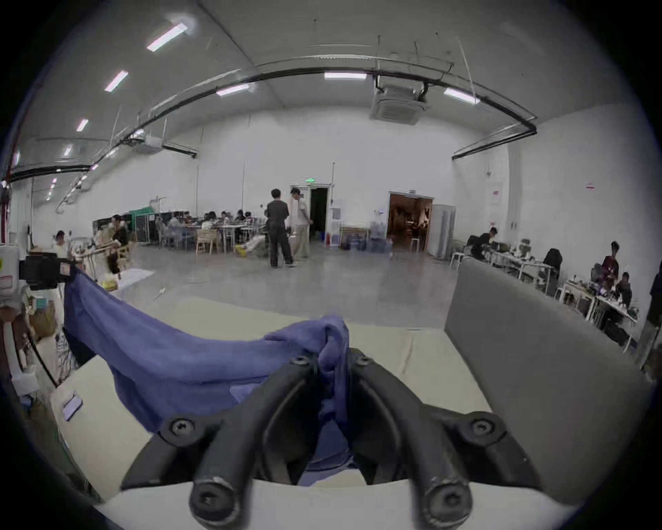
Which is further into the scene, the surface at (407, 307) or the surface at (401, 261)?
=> the surface at (401, 261)
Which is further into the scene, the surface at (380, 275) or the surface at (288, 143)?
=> the surface at (288, 143)
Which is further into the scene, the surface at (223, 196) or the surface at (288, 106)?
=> the surface at (223, 196)
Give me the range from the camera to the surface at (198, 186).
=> about 22.1 ft
